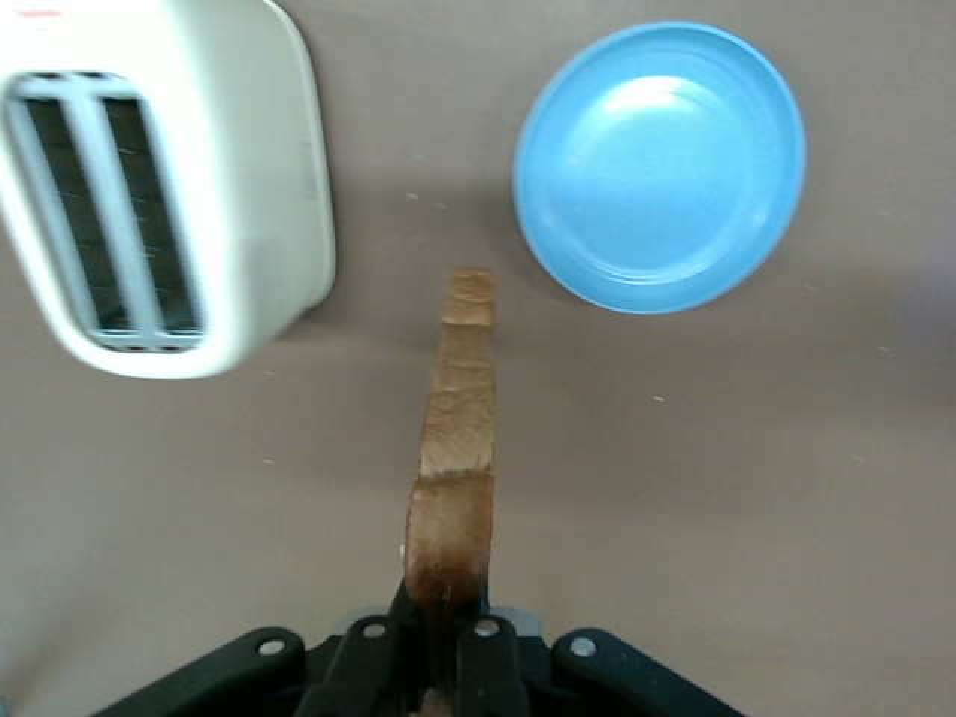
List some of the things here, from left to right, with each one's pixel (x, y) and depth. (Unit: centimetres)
- white toaster: [165, 202]; 32.0 cm
- blue plate: [662, 165]; 41.8 cm

